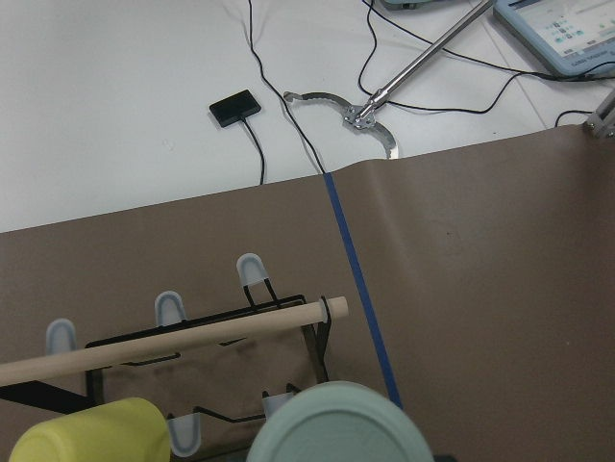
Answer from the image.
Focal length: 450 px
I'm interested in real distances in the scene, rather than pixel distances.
d(pixel (426, 89), pixel (432, 170)):
27.1 centimetres
pixel (546, 264) range from camera:
51.6 centimetres
pixel (17, 363) depth estimate:
28.0 centimetres
pixel (546, 264) → pixel (200, 266) length:
39.8 centimetres
pixel (246, 70) camera depth:
78.0 centimetres
depth of pixel (426, 89):
77.4 centimetres
pixel (17, 363)–pixel (165, 97) distance:
56.2 centimetres
depth order pixel (200, 266) vs pixel (165, 97) - farther:
pixel (165, 97)
